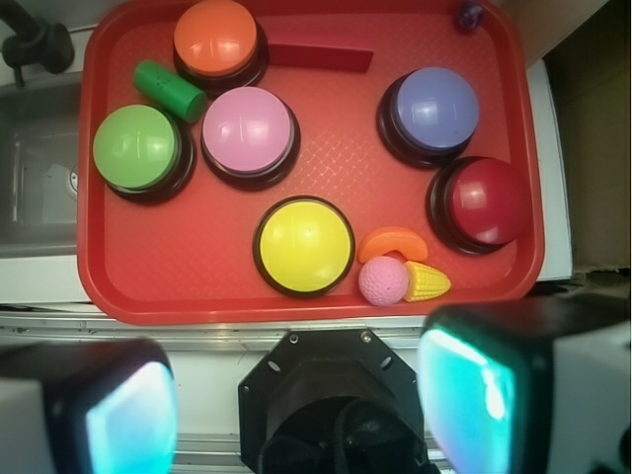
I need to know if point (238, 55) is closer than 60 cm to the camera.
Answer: yes
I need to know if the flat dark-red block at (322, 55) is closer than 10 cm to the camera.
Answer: no
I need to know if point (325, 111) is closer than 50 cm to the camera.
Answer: yes
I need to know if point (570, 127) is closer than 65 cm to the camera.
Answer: yes
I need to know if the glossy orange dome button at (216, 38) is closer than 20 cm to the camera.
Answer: no
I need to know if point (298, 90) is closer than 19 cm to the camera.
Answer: no
